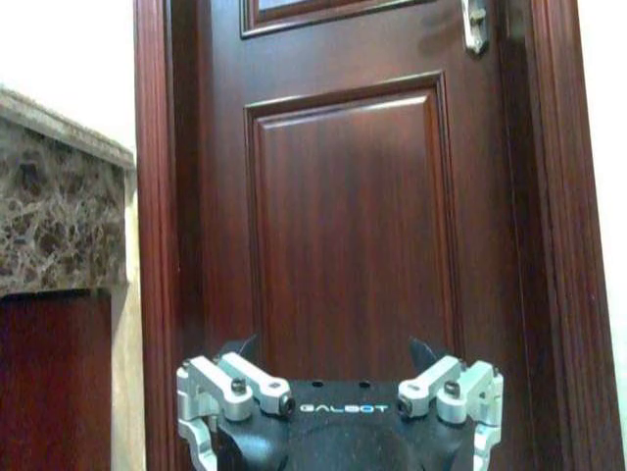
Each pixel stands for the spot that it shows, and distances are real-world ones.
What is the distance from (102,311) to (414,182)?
66.6 cm

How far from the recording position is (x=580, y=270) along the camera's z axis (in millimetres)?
528

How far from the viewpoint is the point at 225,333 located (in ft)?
2.378

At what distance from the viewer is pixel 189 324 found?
2.194 feet

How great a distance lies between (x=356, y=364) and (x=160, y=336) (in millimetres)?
401

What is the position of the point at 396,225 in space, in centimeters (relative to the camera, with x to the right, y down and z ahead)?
(16.9, -2.2, 68.8)

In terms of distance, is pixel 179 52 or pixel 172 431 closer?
pixel 172 431

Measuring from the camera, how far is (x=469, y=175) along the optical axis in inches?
26.34

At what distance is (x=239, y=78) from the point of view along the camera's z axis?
0.748 m

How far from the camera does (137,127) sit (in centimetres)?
64.8

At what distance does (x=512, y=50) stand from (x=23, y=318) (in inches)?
36.16

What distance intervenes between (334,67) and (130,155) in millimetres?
451

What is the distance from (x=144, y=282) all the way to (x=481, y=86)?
75.5cm

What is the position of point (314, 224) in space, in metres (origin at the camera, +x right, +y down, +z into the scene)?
(-0.007, -0.025, 0.712)

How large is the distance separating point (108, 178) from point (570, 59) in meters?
0.845

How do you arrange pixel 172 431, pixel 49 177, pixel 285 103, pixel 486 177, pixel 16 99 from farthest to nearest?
1. pixel 285 103
2. pixel 486 177
3. pixel 172 431
4. pixel 49 177
5. pixel 16 99

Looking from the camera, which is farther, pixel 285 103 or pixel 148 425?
pixel 285 103

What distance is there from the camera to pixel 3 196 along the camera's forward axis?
1.397 feet

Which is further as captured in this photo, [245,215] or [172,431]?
[245,215]

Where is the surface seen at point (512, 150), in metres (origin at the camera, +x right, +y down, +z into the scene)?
(0.394, -0.134, 0.641)

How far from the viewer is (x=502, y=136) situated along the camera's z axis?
66.1cm

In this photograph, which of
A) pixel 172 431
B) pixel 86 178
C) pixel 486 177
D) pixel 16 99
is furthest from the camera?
pixel 486 177

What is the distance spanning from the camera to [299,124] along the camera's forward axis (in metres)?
0.726
